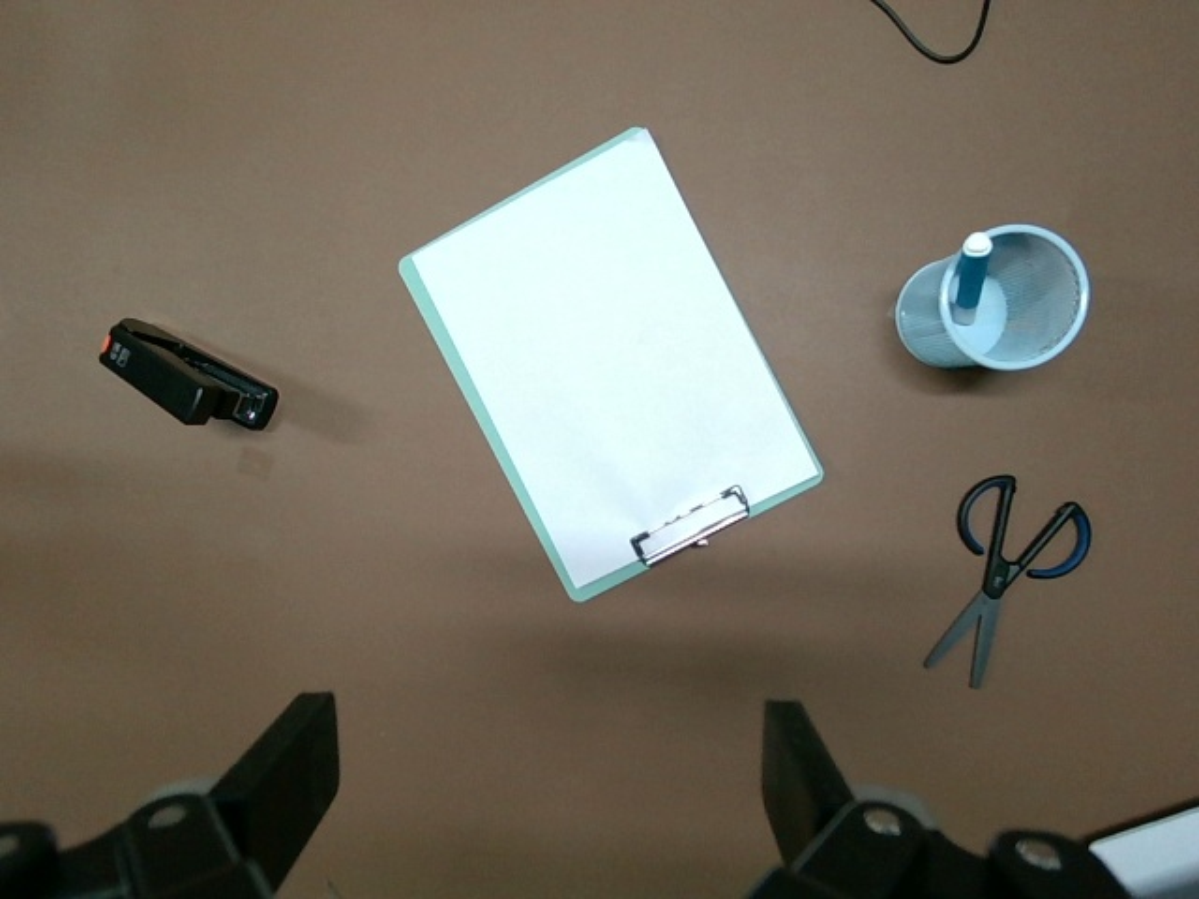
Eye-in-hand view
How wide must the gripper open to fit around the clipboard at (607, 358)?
approximately 22 cm
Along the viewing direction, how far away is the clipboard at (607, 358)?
approximately 57 cm
